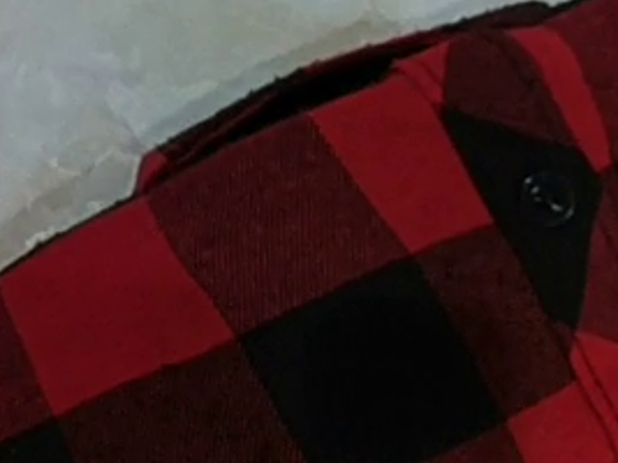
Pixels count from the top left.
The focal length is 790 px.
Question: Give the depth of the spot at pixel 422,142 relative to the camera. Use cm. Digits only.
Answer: 16.2

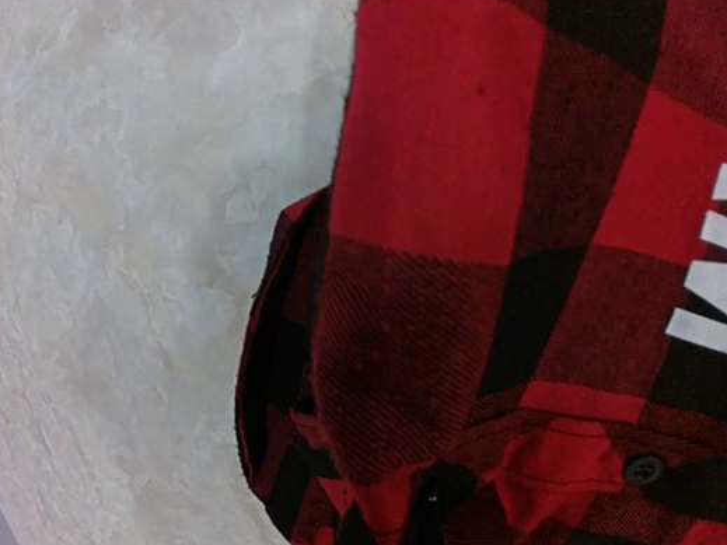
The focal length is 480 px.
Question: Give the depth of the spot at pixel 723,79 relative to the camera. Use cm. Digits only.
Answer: 9.5

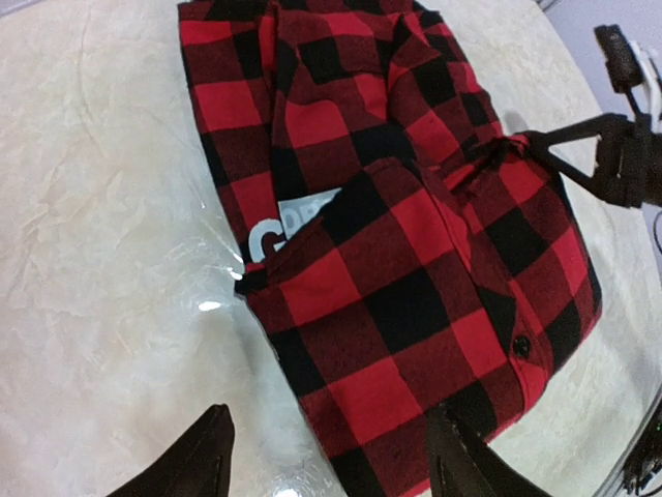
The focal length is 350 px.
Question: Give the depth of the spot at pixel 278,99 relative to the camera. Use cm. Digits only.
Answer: 21.0

